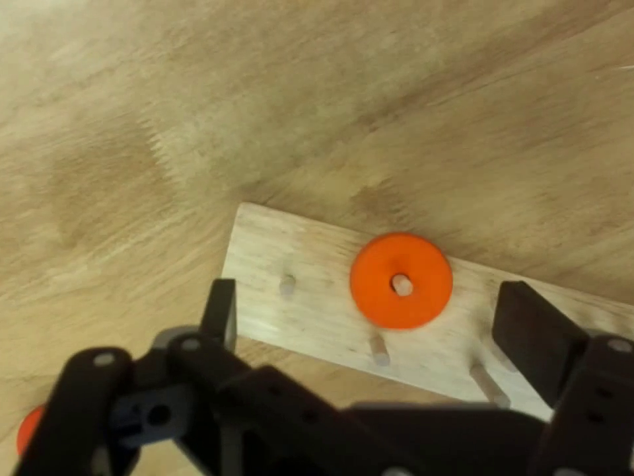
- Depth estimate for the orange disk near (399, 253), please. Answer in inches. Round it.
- 7 in
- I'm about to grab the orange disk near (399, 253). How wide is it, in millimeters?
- 39 mm
